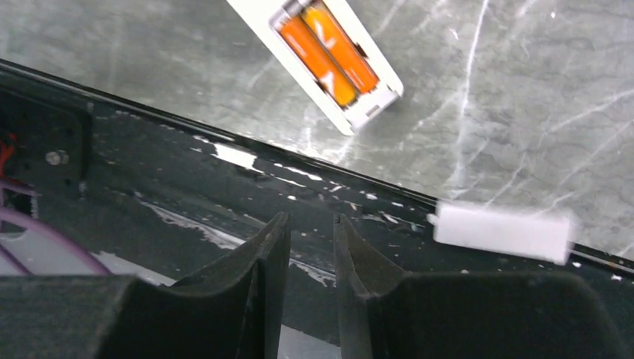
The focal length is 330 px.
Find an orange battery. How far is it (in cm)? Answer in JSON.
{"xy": [300, 39], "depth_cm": 13.0}
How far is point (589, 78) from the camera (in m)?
0.161
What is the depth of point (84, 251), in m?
0.269
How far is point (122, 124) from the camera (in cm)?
23.5
